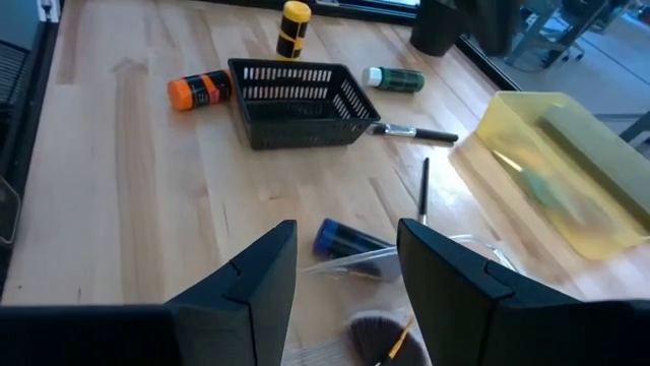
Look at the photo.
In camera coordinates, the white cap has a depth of 497 mm.
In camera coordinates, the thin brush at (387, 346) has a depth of 249 mm.
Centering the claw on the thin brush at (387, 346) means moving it 38 mm to the right and 148 mm down.
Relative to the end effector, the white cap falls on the right.
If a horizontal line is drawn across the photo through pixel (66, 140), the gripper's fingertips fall below it.
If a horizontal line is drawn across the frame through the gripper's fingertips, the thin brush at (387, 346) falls below it.
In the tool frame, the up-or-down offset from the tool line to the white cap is 30 mm up.
